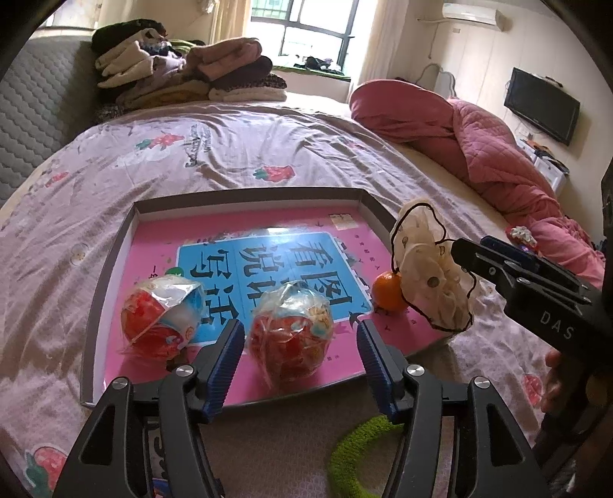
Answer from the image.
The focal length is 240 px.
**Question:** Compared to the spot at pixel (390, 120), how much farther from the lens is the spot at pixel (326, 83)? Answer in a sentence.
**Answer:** The distance from the camera to the spot at pixel (326, 83) exceeds that to the spot at pixel (390, 120) by 61.0 in.

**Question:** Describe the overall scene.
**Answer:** A shallow pink-lined box sits on a bed with a patterned sheet, holding wrapped round items, a small orange ball and a cream mesh bag with dark trim. Black gripper fingers reach in from the near edge. Behind are folded clothes, a pink quilt, a window and a wall-mounted screen.

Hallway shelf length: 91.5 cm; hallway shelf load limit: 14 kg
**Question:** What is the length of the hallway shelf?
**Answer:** The hallway shelf is 91.5 cm long.

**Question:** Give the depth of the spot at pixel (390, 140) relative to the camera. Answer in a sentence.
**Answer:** The spot at pixel (390, 140) is at a depth of 27.2 in.

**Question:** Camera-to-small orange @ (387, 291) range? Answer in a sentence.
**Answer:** The camera sees the small orange @ (387, 291) at a depth of 7.3 in.

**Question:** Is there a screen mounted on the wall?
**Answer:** Yes, there is.

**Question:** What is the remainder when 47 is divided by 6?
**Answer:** 5

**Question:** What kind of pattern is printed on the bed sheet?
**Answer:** Red strawberry-like prints with leaves

